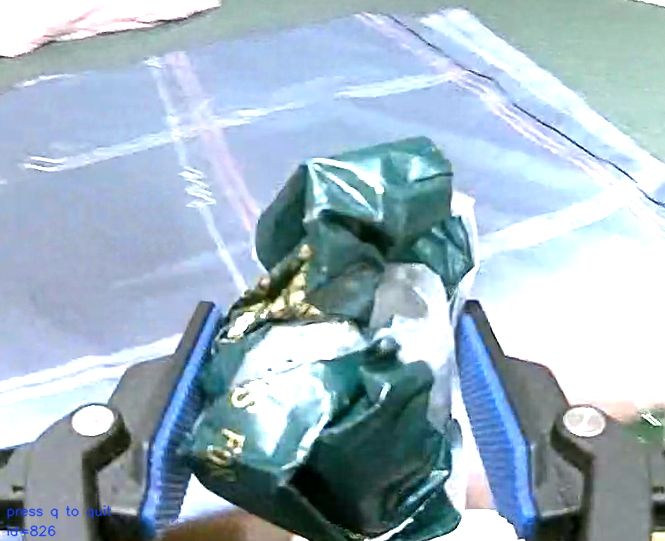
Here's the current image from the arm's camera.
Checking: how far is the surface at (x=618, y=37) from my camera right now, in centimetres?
I'd say 82.0 centimeters.

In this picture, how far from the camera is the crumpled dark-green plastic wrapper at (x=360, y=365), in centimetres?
That's 9.8 centimeters.

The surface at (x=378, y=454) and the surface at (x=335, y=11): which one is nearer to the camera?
The surface at (x=378, y=454) is closer to the camera.

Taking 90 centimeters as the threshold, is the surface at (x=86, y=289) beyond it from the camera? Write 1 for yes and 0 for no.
0

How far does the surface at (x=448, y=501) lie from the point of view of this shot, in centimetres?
About 11.1 centimeters from the camera.

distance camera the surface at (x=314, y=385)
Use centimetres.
9.4 centimeters or so.

